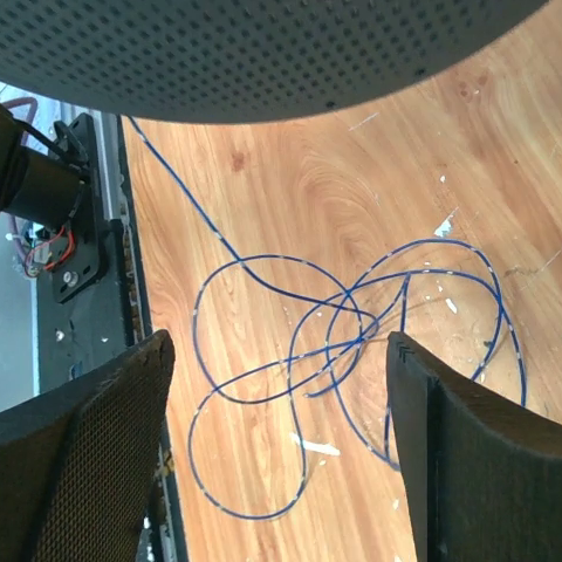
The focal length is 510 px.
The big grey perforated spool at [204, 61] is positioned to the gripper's left.
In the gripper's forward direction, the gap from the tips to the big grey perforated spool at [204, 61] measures 54 mm.
